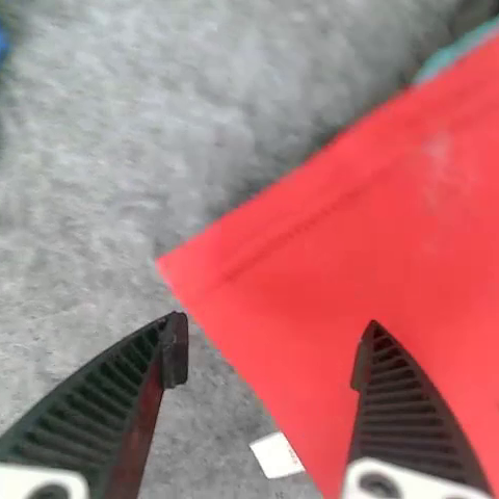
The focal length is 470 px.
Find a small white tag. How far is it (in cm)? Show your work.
Position in the image: (278, 457)
Endpoints: (265, 437), (286, 475)
Span in pixels = √((286 − 265)² + (475 − 437)²) = 43 px
Physical span ≈ 1.5 cm
Distance from the camera = focal length × physical span ÷ span in pixels = 470 × 1.5 ÷ 43 = 16.4 cm
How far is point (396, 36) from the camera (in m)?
0.171
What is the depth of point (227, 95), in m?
0.172
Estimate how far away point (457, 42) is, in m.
0.171
